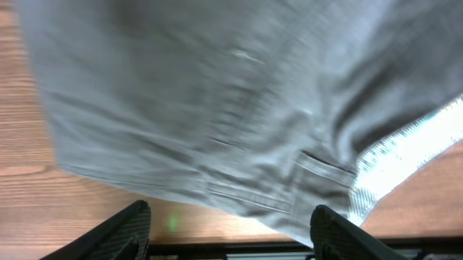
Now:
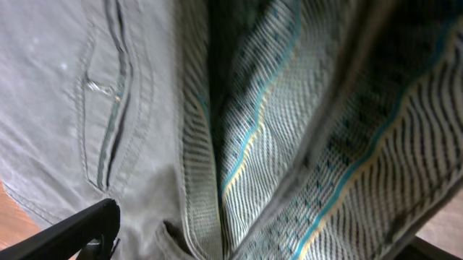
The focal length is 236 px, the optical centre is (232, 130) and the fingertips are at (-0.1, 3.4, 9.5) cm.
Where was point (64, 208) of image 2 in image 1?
[176, 169]
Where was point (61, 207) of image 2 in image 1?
[170, 169]
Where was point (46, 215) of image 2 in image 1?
[153, 181]
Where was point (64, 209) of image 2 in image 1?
[174, 169]
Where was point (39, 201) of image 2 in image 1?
[140, 171]
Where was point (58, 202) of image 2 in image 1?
[167, 166]
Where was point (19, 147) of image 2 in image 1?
[117, 126]
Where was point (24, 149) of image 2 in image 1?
[126, 126]
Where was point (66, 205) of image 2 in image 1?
[179, 165]
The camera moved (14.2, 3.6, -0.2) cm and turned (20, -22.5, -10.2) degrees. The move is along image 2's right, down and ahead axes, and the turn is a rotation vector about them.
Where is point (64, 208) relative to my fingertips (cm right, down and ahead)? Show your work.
Match in image 1: (176, 169)
Lens distortion: small
Without the rotation = (176, 169) rotated by (-20, 22.5, 10.2) degrees = (255, 258)
Shift in x = 255 - 64 = 191 px
Pixels from centre = 255 - 232 = 23 px
Depth = (focal length * move right - pixels from centre * move ahead) / shift = (236 * 14.2 - 23 * (-0.2)) / 191 = (3351.2 - (-4.6)) / 191 = 3355.8 / 191 = 17.6 cm
Right of the camera ≈ -12.7 cm
Down from the camera ≈ 5.9 cm
Offset = (right, down, depth) - fingertips = (-12.7, 5.9, 17.6) - (-0.1, 3.4, 9.5) = (-12.6, 2.5, 8.1) cm
Between the fingers? no
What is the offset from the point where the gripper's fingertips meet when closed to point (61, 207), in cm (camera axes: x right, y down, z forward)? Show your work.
Match in image 1: (170, 169)
Lens distortion: small
Without the rotation = (170, 169) rotated by (-20, 22.5, 10.2) degrees = (249, 256)
Shift in x = 249 - 61 = 188 px
Pixels from centre = 249 - 232 = 17 px
Depth = (focal length * move right - pixels from centre * move ahead) / shift = (236 * 14.2 - 17 * (-0.2)) / 188 = (3351.2 - (-3.4)) / 188 = 3354.6 / 188 = 17.8 cm
Right of the camera ≈ -13.1 cm
Down from the camera ≈ 5.9 cm
Offset = (right, down, depth) - fingertips = (-13.1, 5.9, 17.8) - (-0.1, 3.4, 9.5) = (-13.0, 2.5, 8.3) cm
Between the fingers? no
